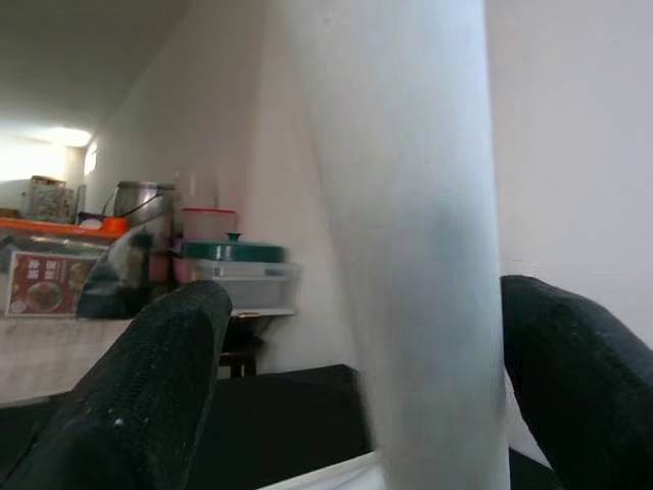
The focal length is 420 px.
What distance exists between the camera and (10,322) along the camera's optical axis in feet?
3.603

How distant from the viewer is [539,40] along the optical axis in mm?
770

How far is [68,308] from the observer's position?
3.896ft

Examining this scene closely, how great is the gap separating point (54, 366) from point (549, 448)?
1.383m

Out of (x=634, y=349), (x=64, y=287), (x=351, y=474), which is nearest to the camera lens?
(x=634, y=349)

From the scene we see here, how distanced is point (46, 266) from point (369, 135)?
1.350m

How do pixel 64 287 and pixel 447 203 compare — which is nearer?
pixel 447 203

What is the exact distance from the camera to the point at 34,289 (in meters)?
1.143

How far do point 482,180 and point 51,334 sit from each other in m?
1.362

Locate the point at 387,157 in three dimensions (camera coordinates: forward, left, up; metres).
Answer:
(0.070, -0.009, 0.015)

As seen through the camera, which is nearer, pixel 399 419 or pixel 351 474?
pixel 399 419

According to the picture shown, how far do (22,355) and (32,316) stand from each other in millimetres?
103

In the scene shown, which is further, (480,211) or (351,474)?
(351,474)

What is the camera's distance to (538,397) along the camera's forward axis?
0.074 metres

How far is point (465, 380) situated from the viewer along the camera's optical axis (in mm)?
77

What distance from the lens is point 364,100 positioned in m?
0.068

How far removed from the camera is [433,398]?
7.7cm

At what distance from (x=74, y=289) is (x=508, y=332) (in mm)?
1362

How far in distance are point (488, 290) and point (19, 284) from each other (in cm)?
137.1

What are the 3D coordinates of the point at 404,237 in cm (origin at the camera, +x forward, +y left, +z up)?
(7.2, -1.3, 0.1)

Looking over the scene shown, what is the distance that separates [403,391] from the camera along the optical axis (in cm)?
7.8

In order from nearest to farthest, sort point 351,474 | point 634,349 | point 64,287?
point 634,349, point 351,474, point 64,287

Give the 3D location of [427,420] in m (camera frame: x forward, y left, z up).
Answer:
(0.078, -0.018, -0.033)
